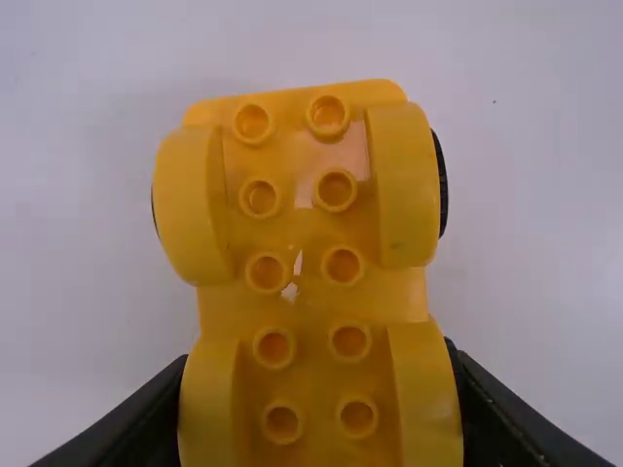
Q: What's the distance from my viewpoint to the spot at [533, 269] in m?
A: 0.136
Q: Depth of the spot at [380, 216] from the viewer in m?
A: 0.072
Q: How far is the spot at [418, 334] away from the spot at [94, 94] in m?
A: 0.132
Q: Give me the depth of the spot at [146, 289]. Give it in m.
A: 0.141
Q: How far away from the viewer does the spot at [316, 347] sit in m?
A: 0.079
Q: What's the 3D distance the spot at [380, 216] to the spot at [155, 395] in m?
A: 0.053
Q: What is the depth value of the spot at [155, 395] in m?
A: 0.070
